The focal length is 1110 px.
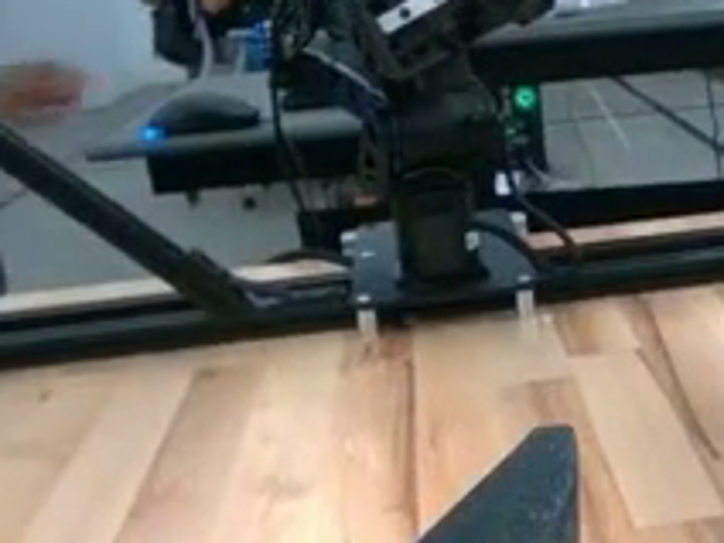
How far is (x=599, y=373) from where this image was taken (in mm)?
627

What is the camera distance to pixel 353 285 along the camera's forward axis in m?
0.78

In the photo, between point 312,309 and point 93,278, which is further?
point 93,278

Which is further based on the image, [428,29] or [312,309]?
[312,309]

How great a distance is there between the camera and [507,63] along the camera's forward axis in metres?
1.19

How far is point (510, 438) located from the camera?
1.846 ft

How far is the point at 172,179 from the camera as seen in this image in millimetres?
1229

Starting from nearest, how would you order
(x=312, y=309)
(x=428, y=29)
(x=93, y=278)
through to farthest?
(x=428, y=29) < (x=312, y=309) < (x=93, y=278)

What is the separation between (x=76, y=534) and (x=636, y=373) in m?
0.30

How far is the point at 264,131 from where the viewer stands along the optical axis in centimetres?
122.4

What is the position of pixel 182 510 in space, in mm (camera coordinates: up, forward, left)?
(-114, 547, 81)

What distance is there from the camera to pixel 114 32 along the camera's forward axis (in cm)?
457.5

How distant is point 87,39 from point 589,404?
4.27 m

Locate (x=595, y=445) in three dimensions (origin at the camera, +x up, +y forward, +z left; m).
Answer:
(-0.088, 0.543, -0.118)

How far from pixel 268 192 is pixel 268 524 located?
0.74m

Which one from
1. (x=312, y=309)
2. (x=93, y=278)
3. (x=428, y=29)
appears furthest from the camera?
(x=93, y=278)

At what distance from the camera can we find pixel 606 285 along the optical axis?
0.75m

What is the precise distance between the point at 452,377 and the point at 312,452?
0.354 ft

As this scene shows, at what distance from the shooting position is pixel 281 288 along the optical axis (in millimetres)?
797

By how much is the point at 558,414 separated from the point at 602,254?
9.18 inches

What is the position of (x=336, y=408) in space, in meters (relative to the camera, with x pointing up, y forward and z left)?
(-0.077, 0.635, 0.011)

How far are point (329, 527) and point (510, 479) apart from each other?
0.43 metres
